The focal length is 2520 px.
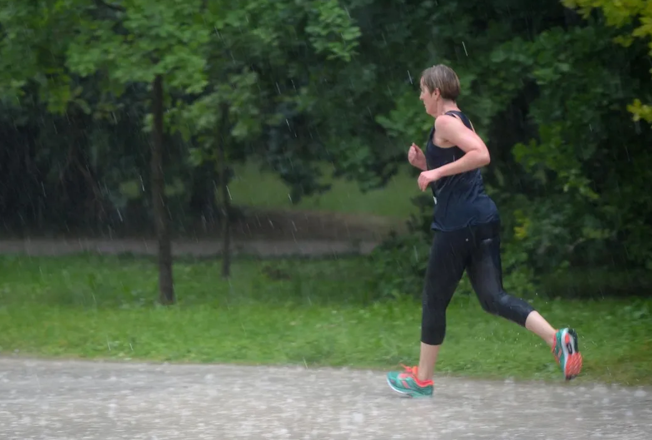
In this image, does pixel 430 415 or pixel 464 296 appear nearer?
pixel 430 415

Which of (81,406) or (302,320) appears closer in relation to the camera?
(81,406)

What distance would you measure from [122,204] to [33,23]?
2875 cm

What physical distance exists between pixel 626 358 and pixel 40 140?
3492 centimetres

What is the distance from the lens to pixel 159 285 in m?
29.7

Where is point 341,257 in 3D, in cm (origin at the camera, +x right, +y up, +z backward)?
(29, -71, -4750)

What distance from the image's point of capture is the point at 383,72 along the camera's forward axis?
28.4 metres

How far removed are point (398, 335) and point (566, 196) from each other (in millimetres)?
7363

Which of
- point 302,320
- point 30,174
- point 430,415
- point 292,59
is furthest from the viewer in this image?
point 30,174

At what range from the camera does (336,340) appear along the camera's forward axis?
19917mm

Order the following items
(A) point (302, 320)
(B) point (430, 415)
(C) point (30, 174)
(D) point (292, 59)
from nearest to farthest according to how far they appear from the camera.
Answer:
(B) point (430, 415), (A) point (302, 320), (D) point (292, 59), (C) point (30, 174)

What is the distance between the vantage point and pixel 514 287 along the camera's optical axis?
2698cm

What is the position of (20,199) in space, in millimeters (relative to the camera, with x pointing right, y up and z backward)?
(-6893, 467, -56983)

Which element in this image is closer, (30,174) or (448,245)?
(448,245)

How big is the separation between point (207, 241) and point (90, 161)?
4.08 m

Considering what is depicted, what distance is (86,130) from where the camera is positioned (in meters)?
49.9

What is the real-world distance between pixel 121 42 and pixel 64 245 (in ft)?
92.5

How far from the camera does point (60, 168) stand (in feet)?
173

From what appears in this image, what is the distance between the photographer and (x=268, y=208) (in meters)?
63.1

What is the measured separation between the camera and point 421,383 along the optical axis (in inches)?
591

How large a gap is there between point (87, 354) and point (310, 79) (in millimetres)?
10125

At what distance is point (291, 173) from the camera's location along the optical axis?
4269 cm

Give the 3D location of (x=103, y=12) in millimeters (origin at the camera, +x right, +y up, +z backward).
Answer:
(-2337, 2176, -26514)
